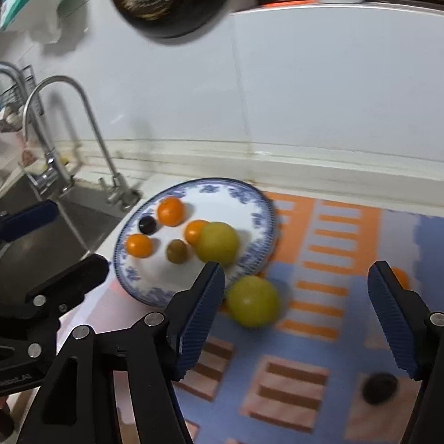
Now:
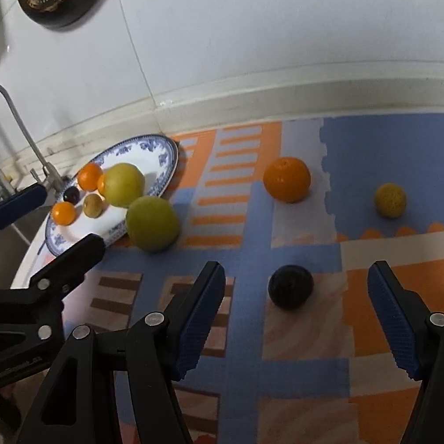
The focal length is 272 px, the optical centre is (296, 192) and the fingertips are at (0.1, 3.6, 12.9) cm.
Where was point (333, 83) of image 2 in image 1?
[435, 182]
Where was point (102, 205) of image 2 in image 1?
[187, 253]
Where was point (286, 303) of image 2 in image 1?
[372, 399]
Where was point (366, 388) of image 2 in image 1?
out of view
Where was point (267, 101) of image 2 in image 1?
[370, 184]
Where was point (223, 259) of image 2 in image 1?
[320, 350]
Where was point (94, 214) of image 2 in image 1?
[178, 261]
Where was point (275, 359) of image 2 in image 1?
[354, 439]
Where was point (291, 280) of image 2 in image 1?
[382, 385]
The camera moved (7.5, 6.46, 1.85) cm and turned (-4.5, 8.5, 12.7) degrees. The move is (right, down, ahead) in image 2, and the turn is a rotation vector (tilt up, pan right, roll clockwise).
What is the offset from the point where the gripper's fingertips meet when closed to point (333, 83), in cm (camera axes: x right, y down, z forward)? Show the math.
In image 1: (435, 182)
Lens distortion: too large to triangulate
Estimated depth ≈ 32.3 cm
Right of the camera ≈ 4.7 cm
Down from the camera ≈ -13.8 cm
Offset = (right, down, depth) - fingertips = (4.7, -13.8, 32.3) - (0.1, 3.6, 12.9) = (4.6, -17.4, 19.4) cm
Between the fingers? no
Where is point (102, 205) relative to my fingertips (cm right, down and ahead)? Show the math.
In image 1: (187, 253)
Lens distortion: too large to triangulate
Estimated depth ≈ 25.9 cm
Right of the camera ≈ -22.7 cm
Down from the camera ≈ 1.6 cm
Offset = (right, down, depth) - fingertips = (-22.7, 1.6, 25.9) - (0.1, 3.6, 12.9) = (-22.8, -2.0, 13.0) cm
Between the fingers? no
